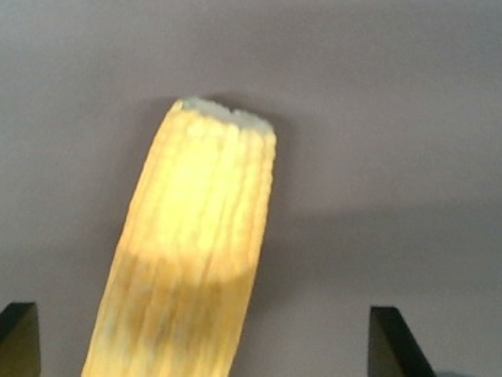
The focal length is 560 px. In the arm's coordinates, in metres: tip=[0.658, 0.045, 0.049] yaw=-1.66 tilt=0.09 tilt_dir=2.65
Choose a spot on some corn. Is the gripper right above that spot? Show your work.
Corn: at (192, 260)
Where the gripper would land: (212, 298)
Offset right in the picture ≈ -0.005 m
Offset up in the picture ≈ 0.014 m
Picture right, in the arm's axes = (cos(yaw), sin(yaw)) = (cos(-1.66), sin(-1.66)) = (-0.089, -0.996)
Picture up, in the arm's axes = (-sin(yaw), cos(yaw)) = (0.996, -0.089)
Move = offset right × picture right + offset up × picture up = -0.005 × (-0.089, -0.996) + 0.014 × (0.996, -0.089) = (0.014, 0.004) m
New position = tip + move = (0.658, 0.045) + (0.014, 0.004) = (0.672, 0.049) m
Length of the move = √(0.014² + 0.004²) = 0.015 m
Lined up (within 0.02 m)? 0.015 < 0.02, so yes
